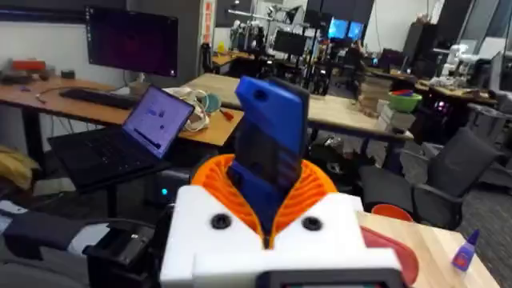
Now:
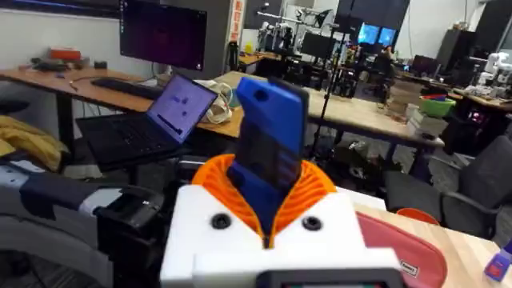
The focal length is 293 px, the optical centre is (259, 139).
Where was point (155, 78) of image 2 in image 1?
[127, 86]
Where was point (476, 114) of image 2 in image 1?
[441, 103]
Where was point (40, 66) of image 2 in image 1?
[2, 79]
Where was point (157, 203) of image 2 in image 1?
[145, 235]
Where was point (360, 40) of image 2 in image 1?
[330, 34]
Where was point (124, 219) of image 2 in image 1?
[114, 256]
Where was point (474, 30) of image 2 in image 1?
[435, 22]
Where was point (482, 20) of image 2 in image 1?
[443, 12]
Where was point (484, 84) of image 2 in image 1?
[447, 75]
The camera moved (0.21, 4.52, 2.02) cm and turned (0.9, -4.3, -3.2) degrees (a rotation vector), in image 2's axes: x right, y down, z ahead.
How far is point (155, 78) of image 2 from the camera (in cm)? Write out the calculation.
Same point in image 1: (127, 86)
Lens distortion: small
Without the rotation = (127, 86) rotated by (-0.9, 4.3, 3.2) degrees = (156, 86)
Shift in y = 86 − 78 = 8 px, too small to triangulate
Depth by eye ≈ 192.9 cm
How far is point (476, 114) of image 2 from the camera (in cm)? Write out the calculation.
Same point in image 1: (441, 103)
Lens distortion: small
Without the rotation = (441, 103) rotated by (-0.9, 4.3, 3.2) degrees = (474, 117)
Shift in y = 117 − 114 = 3 px, too small to triangulate
Depth by eye ≈ 353.9 cm
